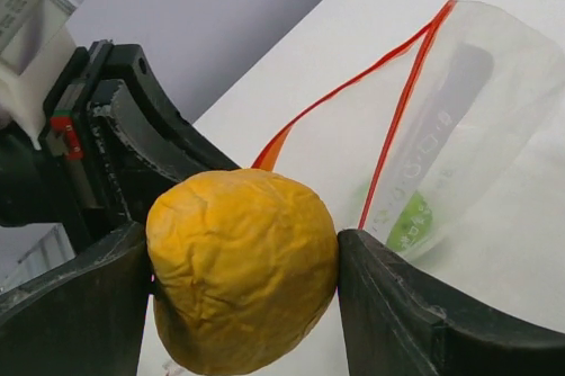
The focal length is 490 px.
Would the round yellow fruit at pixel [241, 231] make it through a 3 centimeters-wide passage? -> No.
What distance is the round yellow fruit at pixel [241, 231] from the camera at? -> 11.7 centimeters.
